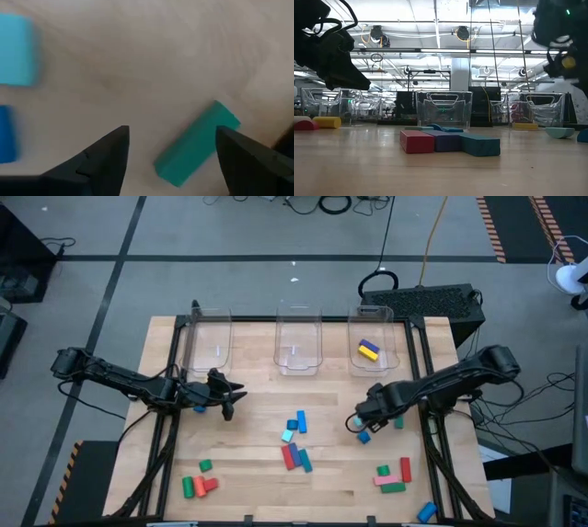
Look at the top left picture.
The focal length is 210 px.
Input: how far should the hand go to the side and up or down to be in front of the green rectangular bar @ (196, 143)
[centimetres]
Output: right 2 and down 4
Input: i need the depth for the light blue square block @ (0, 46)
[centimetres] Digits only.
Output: 11
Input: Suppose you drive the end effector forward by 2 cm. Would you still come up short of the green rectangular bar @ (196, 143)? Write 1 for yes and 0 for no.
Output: 1
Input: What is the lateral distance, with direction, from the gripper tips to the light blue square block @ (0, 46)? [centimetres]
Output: left 9
